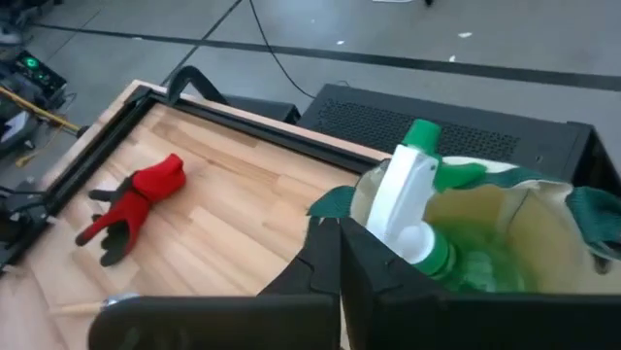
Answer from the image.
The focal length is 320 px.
- Do you think point [450, 16] or point [280, 35] is closer to the camera?
- point [450, 16]
- Tell me how far into the scene point [375, 310] sits, measured from the camera. Give it in m.
- about 0.06 m
- Depth reading at point [340, 65]? Give it in m.
- about 1.93 m
